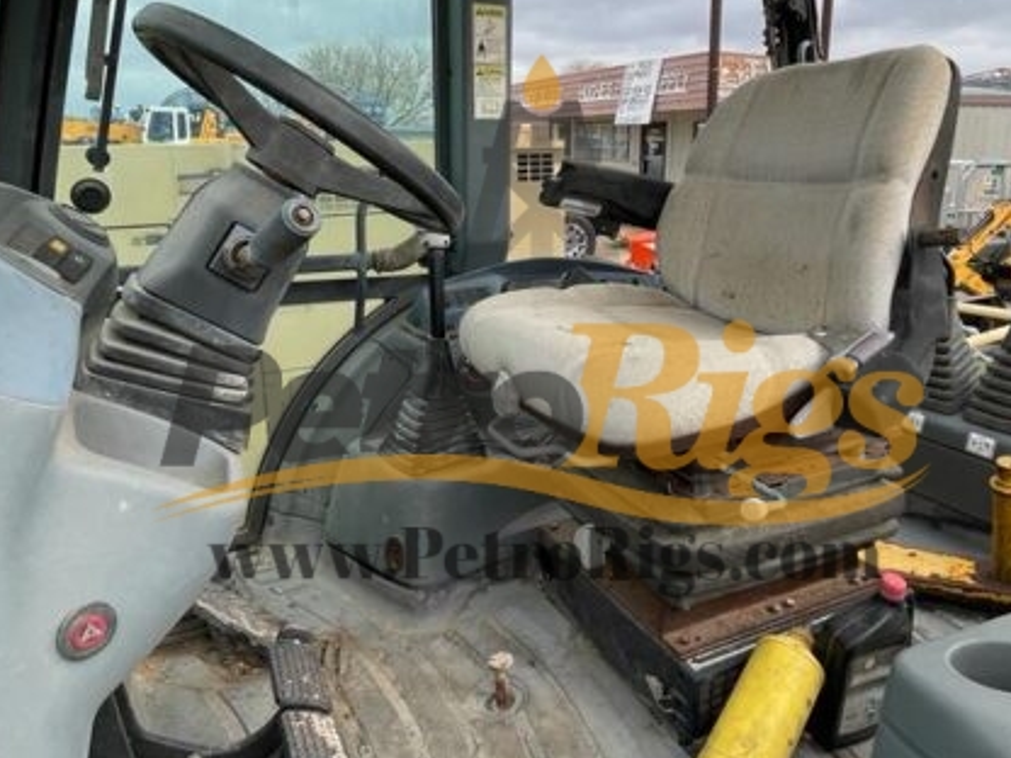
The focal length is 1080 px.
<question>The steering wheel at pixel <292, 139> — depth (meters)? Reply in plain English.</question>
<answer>The steering wheel at pixel <292, 139> lies at roughly 0.911 m from the camera.</answer>
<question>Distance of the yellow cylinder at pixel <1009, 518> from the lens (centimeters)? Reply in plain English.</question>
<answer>The camera is separated from the yellow cylinder at pixel <1009, 518> by 147.9 cm.</answer>
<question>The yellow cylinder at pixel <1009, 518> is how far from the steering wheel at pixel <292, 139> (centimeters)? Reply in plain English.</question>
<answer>Between the steering wheel at pixel <292, 139> and the yellow cylinder at pixel <1009, 518>, the distance is 110.9 cm.</answer>
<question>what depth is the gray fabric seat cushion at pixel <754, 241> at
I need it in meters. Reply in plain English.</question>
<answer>The camera sees the gray fabric seat cushion at pixel <754, 241> at a depth of 1.612 m.</answer>
